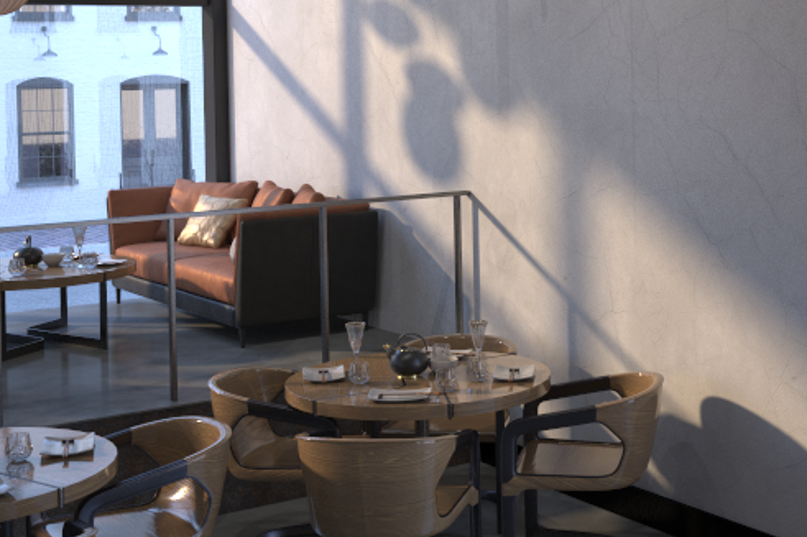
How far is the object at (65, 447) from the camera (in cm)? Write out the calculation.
Edges: (42, 446), (95, 444)
Physical size: about 18.1 cm
Size in pixels = sqrt((95 - 42)^2 + (446 - 444)^2) = 53 px
Focal length: about 1460 px
Depth = focal length * physical size / size in pixels = 1460 * 18.1 / 53 = 498.6 cm
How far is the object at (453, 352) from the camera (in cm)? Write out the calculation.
Edges: (424, 348), (475, 354)
Physical size: about 22.6 cm
Size in pixels = sqrt((475 - 424)^2 + (354 - 348)^2) = 51 px
Depth = focal length * physical size / size in pixels = 1460 * 22.6 / 51 = 647.0 cm
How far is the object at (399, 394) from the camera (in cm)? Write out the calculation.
Edges: (367, 394), (438, 393)
Physical size: about 27.6 cm
Size in pixels = sqrt((438 - 367)^2 + (394 - 393)^2) = 71 px
Depth = focal length * physical size / size in pixels = 1460 * 27.6 / 71 = 567.5 cm
